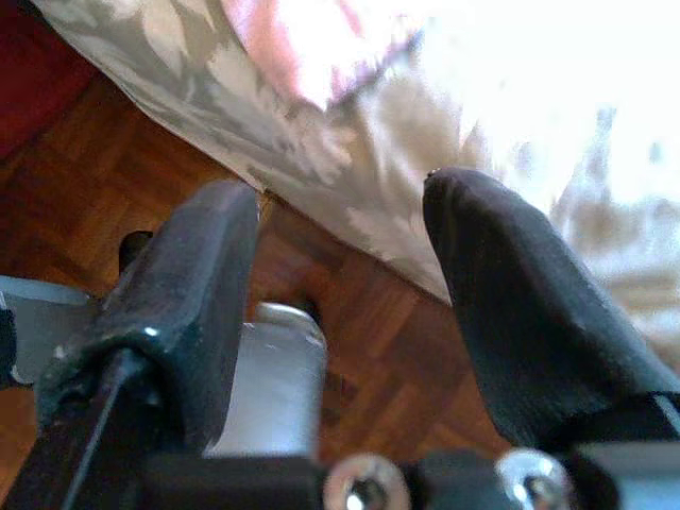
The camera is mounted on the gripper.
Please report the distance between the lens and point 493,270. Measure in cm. About 7.0 cm from the camera.
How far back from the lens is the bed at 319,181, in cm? I'd say 33.9 cm.
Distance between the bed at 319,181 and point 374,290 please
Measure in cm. approx 35.9 cm
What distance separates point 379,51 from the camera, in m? I'd say 0.214 m.
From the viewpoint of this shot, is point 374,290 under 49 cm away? No.
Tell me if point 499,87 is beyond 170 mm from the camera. Yes.
